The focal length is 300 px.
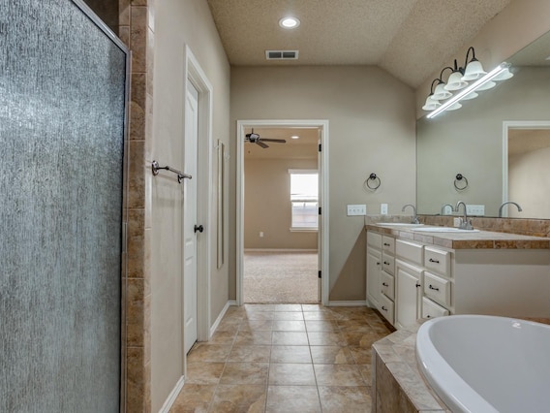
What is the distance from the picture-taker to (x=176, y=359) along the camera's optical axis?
1.75 meters

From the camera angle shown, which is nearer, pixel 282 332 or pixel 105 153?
pixel 105 153

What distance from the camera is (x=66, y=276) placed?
0.94 m

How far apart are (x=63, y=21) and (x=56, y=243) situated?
0.67 meters

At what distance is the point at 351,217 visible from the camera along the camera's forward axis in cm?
342

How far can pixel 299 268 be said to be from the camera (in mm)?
5552

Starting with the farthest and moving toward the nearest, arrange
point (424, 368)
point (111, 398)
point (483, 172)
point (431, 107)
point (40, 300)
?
point (431, 107), point (483, 172), point (111, 398), point (424, 368), point (40, 300)

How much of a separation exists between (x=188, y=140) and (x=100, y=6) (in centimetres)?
106

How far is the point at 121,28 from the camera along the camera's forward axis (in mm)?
1299

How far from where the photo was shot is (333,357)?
2.21 metres

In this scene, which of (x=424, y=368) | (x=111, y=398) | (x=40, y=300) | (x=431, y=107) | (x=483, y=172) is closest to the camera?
(x=40, y=300)

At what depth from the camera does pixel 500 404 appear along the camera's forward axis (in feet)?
3.98

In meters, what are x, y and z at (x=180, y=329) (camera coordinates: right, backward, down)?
(-0.56, -1.81, 0.73)

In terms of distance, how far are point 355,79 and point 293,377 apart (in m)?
3.08

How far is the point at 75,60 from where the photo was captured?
3.19 ft

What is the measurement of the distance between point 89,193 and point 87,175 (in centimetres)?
6

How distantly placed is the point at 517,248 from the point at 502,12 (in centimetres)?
173

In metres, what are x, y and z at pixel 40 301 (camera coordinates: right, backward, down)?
(-0.64, -0.83, 0.26)

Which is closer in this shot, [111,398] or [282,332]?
[111,398]

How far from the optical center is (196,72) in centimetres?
213

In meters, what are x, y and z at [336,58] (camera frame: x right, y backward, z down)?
(0.68, -3.30, -1.62)

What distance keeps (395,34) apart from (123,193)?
285cm
